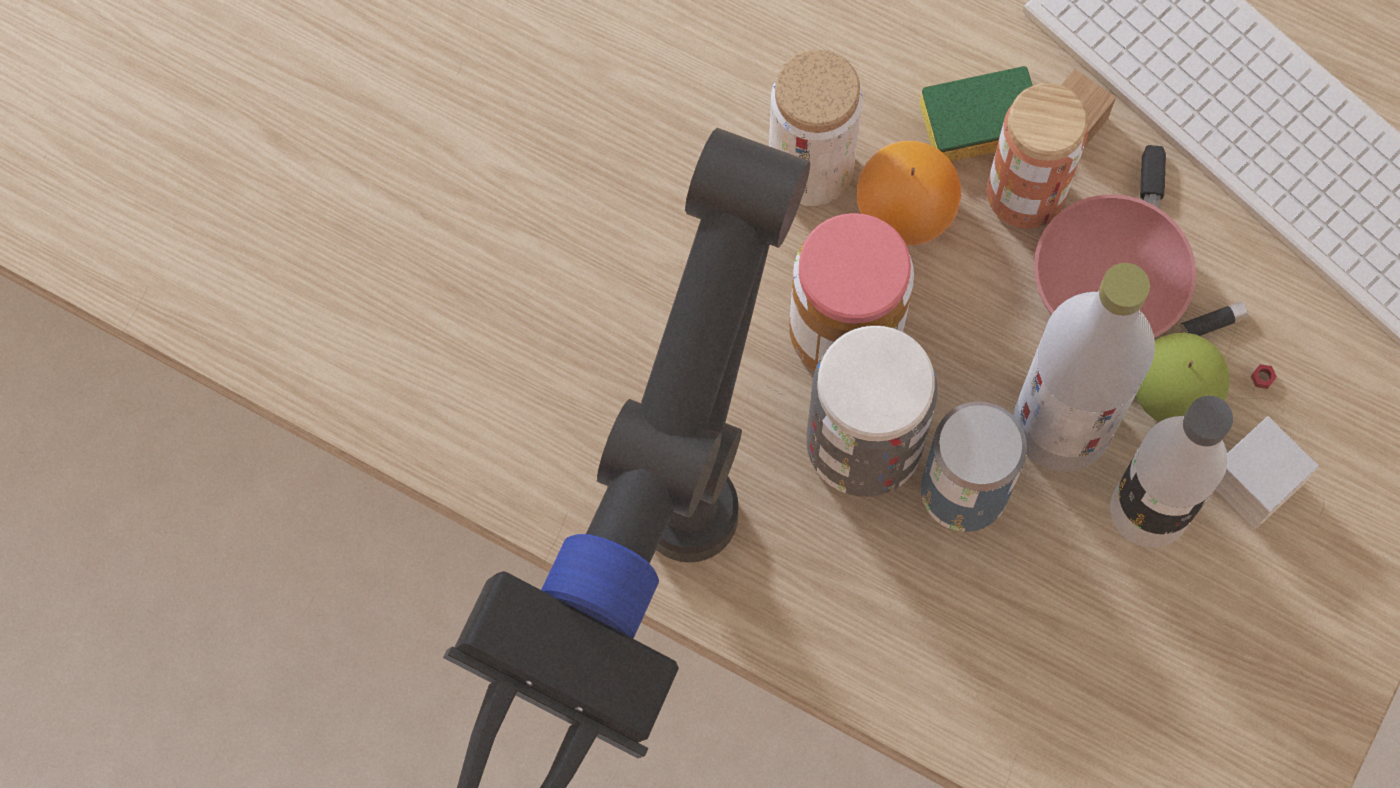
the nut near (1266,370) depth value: 1.8 metres
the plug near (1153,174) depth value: 1.8 metres
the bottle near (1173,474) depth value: 1.6 metres
